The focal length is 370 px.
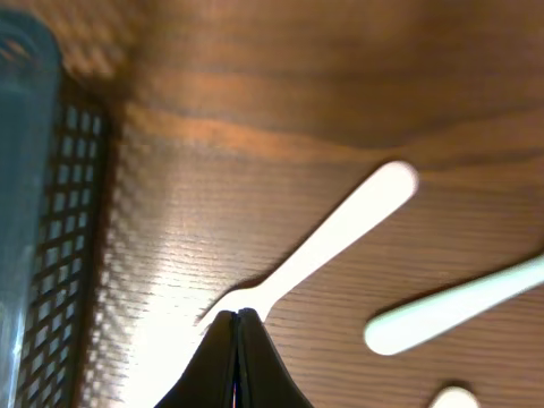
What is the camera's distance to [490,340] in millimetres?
218

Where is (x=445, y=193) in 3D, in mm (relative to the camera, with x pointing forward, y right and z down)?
(211, 94, -6)

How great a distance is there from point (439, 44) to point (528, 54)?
46 millimetres

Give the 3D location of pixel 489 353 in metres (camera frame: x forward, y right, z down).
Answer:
(0.219, 0.121, 0.084)

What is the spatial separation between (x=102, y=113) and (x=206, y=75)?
0.202ft

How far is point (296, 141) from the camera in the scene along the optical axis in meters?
0.206

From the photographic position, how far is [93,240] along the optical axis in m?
0.202

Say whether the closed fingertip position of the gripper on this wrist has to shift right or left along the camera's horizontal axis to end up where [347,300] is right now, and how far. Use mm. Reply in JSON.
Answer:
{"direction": "right", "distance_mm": 52}

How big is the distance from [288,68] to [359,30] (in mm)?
43

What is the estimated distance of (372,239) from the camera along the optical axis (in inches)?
8.32

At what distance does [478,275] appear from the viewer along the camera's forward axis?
8.47 inches

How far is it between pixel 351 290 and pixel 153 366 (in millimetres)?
125

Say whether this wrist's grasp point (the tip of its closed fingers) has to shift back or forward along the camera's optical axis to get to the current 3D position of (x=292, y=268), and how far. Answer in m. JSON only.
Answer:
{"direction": "forward", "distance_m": 0.113}

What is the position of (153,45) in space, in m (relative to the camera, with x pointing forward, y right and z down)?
(0.198, -0.066, -0.088)

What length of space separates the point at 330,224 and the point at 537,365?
14.1 cm

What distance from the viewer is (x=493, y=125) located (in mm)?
209

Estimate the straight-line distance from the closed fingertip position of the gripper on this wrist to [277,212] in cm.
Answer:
11.8

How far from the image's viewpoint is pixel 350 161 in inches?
8.17

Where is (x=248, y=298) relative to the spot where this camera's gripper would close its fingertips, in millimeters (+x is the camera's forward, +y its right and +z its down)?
(114, -4, 19)

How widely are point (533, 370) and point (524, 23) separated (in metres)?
0.189

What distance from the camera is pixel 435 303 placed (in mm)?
210

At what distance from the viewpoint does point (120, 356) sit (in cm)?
21.2
